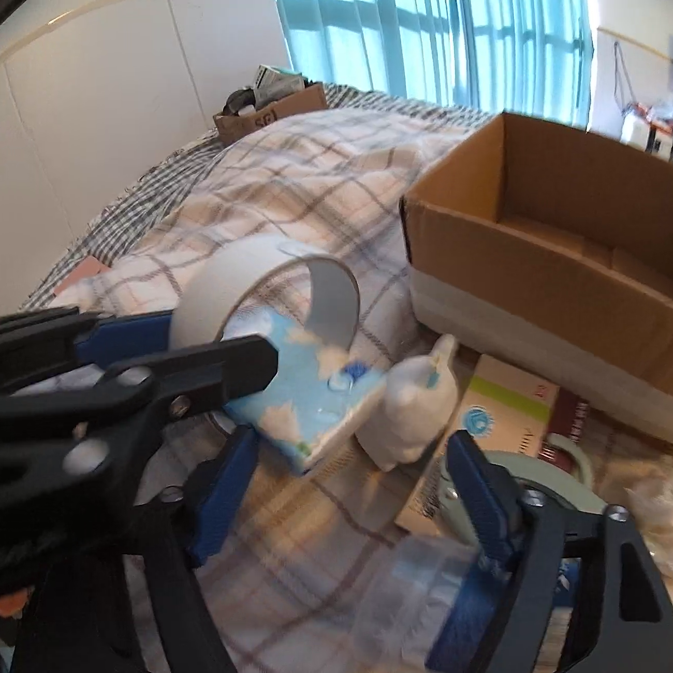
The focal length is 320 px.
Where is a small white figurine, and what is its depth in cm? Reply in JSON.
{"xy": [411, 414], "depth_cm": 13.1}
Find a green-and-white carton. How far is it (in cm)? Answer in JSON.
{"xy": [499, 420], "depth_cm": 14.8}
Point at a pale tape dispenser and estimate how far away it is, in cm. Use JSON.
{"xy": [561, 482], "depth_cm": 11.4}
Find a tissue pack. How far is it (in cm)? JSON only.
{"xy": [302, 409], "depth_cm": 10.5}
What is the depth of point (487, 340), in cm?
16.7
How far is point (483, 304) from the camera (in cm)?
15.0
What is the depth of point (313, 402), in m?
0.107
